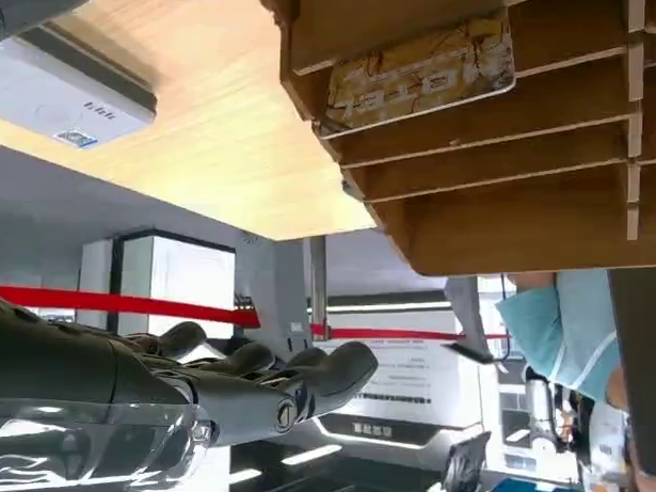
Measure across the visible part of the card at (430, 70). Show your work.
Real span: about 5.3 cm
Endpoints: (328, 98), (511, 49)
Span in the image = sqrt((511 - 328)^2 + (98 - 49)^2) = 189 px
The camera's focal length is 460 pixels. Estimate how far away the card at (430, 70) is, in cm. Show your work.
Distance from the camera = focal length * real span / span in the image = 460 * 5.3 / 189 = 12.9 cm
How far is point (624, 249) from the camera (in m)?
0.198
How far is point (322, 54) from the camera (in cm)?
16.2
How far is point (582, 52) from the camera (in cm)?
13.9
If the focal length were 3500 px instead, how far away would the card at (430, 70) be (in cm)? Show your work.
Distance from the camera = focal length * real span / span in the image = 3500 * 5.3 / 189 = 98.1 cm
